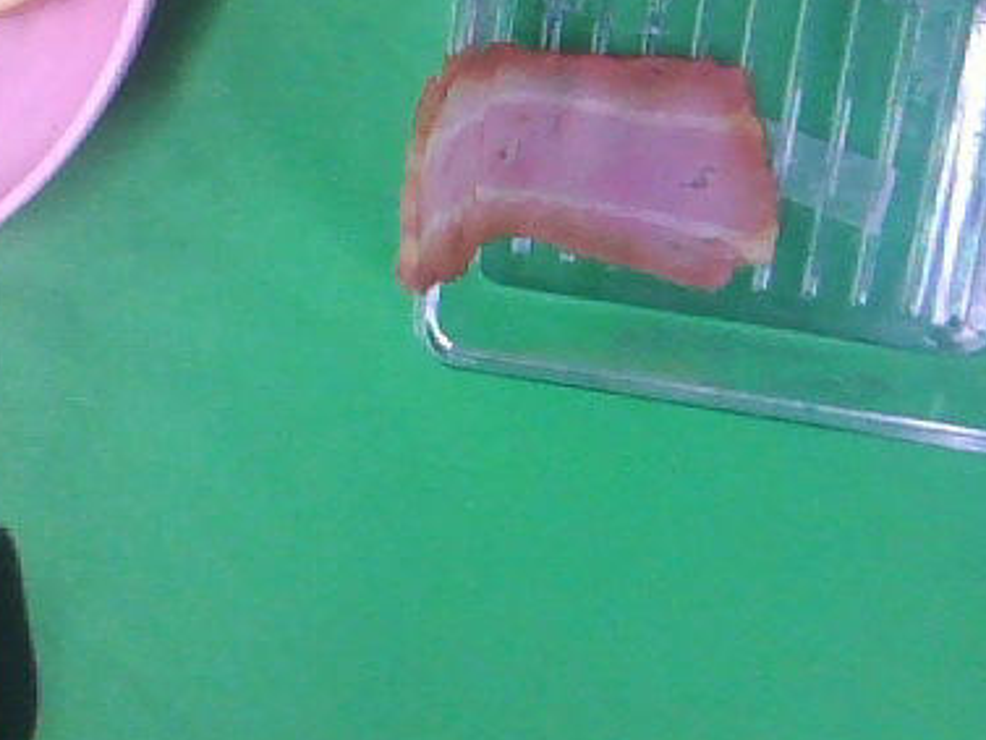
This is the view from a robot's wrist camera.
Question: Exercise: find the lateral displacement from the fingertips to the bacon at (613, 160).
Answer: right 1.1 inches

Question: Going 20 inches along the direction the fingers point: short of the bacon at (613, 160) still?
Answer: no

